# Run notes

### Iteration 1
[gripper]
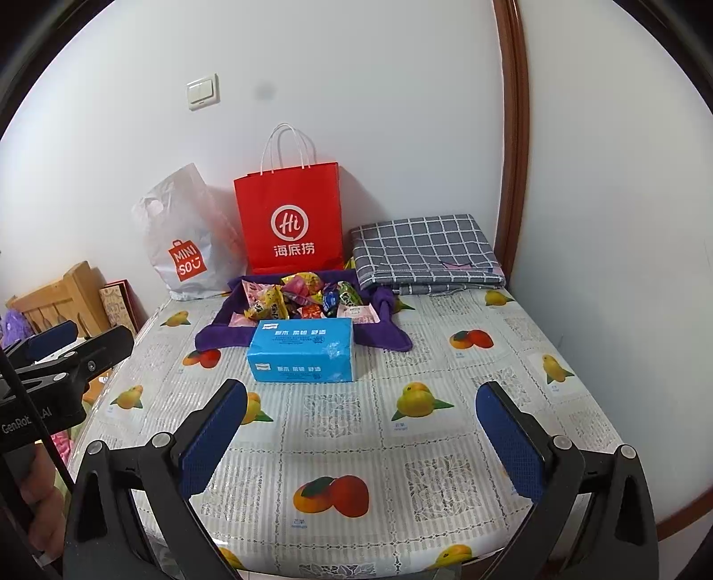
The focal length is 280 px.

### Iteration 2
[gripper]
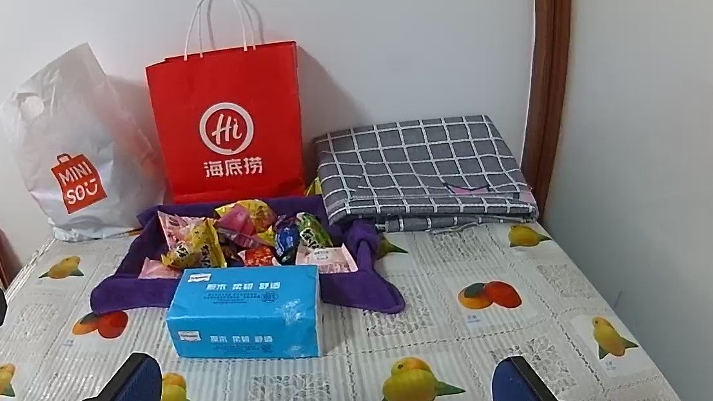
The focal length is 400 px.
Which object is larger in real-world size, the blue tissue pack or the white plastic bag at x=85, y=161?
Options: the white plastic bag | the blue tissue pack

the white plastic bag

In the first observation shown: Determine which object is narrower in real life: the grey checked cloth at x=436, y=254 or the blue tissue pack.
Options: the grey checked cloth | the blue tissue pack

the blue tissue pack

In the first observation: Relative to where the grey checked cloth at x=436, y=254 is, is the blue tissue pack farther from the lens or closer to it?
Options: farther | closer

closer

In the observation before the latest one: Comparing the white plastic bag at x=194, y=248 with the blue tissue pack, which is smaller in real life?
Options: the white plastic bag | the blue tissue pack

the blue tissue pack

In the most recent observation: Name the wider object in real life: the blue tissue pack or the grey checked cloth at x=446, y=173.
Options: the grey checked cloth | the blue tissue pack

the grey checked cloth

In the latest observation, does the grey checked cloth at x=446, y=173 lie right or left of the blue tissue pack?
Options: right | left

right

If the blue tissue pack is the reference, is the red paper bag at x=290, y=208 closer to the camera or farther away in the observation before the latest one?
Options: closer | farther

farther

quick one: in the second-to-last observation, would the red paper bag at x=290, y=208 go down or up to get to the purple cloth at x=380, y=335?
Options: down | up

down

